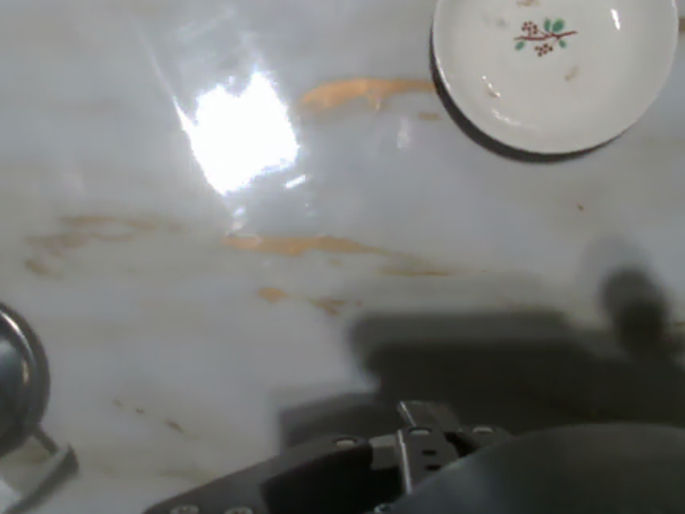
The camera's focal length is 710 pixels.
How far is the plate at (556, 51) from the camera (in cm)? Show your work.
Real size ≈ 10.1 cm
Opposite edges: (432, 64), (671, 64)
Size in pixels = 671 − 432 = 239 px
Distance = focal length × real size / size in pixels = 710 × 10.1 / 239 = 30.0 cm
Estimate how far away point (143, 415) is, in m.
0.332
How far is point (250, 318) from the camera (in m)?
0.330
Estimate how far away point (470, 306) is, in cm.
32.9
